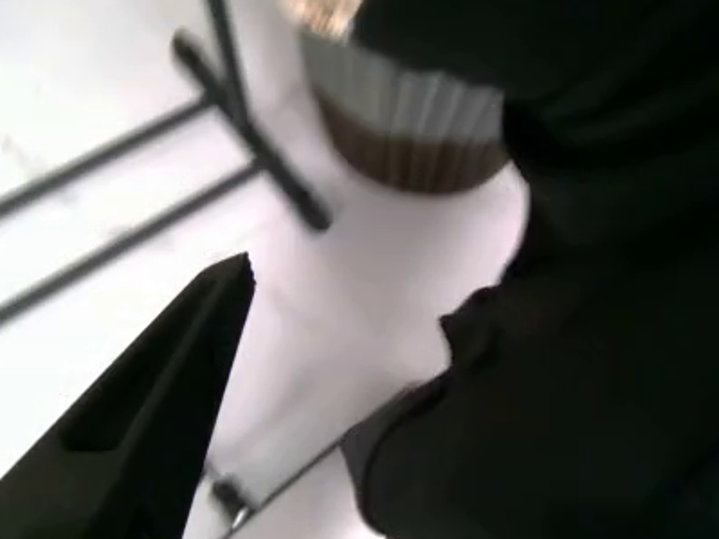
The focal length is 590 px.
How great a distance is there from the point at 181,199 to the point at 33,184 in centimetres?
20.2

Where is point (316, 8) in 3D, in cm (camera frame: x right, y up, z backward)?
(-3.7, 23.7, -54.4)

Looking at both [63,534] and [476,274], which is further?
[476,274]

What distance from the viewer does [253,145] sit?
2.993 ft

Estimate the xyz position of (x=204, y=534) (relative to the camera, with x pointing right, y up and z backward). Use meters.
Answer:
(-0.182, -0.317, -0.712)

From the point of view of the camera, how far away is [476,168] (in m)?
0.844

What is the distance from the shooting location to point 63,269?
33.12 inches

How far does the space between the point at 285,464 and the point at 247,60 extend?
64.7 centimetres

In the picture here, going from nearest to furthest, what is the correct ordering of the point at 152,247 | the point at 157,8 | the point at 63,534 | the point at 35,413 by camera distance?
the point at 63,534 → the point at 35,413 → the point at 152,247 → the point at 157,8

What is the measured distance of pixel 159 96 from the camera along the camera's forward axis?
0.967 metres

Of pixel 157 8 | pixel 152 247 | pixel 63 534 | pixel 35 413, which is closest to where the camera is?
pixel 63 534

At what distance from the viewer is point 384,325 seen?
832mm

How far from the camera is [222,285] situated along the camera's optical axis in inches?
7.77

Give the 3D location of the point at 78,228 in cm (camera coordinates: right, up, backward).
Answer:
(-38.7, 5.7, -86.9)

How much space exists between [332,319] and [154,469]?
686 mm

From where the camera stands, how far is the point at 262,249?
0.865 metres

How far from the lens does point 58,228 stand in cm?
86.7

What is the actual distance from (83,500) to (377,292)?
2.393 ft

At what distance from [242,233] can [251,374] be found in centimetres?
20.8

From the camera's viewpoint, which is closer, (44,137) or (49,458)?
(49,458)

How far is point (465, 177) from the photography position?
862 millimetres

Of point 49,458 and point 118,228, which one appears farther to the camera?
point 118,228

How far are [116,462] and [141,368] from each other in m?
0.035
